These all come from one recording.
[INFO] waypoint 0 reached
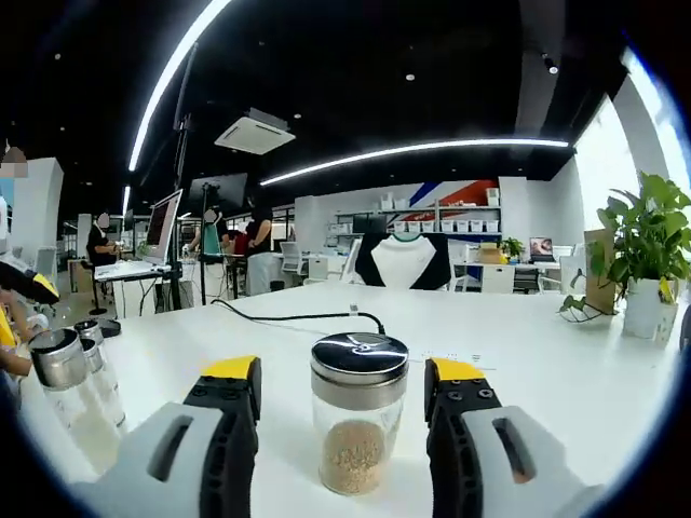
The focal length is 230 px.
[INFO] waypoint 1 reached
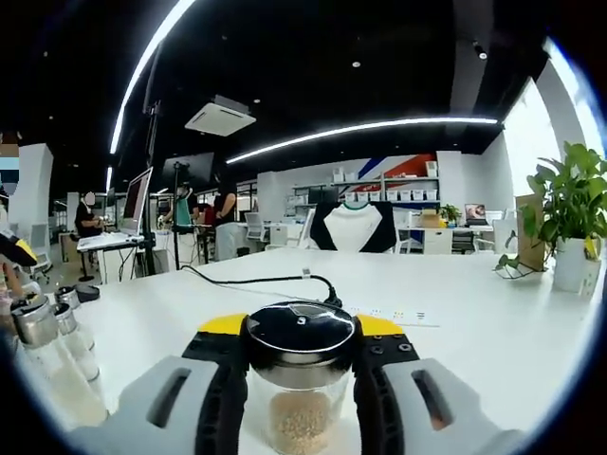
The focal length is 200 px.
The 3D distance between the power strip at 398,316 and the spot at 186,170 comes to 2.09 m.
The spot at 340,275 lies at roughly 0.57 m from the camera.
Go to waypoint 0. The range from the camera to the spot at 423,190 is 5.02 m.
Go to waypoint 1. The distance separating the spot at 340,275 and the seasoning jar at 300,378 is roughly 0.52 m.
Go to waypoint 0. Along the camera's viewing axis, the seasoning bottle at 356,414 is 0.09 m out.
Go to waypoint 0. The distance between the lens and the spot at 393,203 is 5.24 m.
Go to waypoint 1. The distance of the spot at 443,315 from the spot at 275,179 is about 6.15 m.
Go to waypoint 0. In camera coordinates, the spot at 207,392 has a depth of 0.06 m.
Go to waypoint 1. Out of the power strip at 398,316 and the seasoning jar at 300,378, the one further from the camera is the power strip.
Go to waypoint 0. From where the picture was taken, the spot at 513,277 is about 2.01 m away.
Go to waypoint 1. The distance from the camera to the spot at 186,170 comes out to 1.73 m.
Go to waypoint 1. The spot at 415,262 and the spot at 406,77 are 2.87 m apart.
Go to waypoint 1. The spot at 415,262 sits 0.66 m from the camera.
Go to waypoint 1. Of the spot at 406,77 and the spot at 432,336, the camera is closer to the spot at 432,336.
